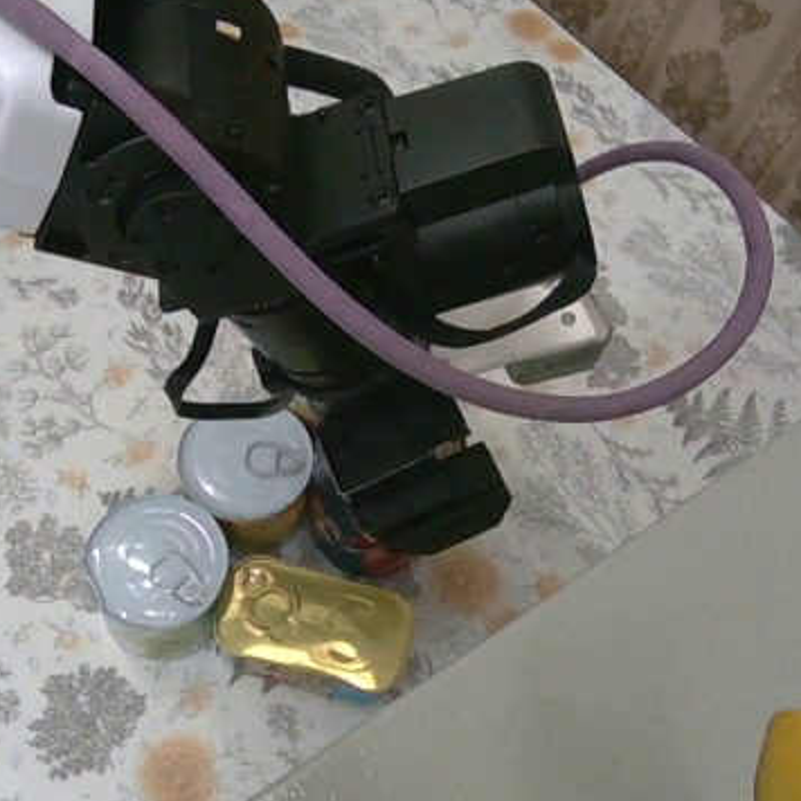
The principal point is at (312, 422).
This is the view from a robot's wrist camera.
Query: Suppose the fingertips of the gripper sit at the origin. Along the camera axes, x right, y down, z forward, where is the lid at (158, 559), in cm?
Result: (-8.1, 3.5, 36.3)
